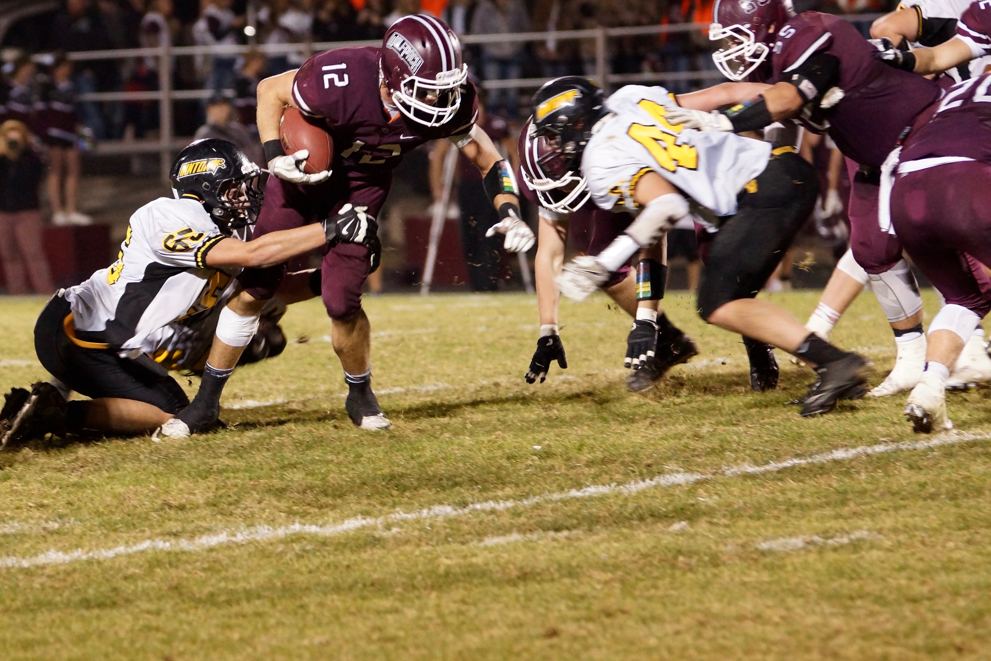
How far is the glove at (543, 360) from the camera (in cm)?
3120.0
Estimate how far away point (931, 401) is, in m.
29.145
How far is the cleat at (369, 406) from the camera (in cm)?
2790.0
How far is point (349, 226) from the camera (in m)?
28.550
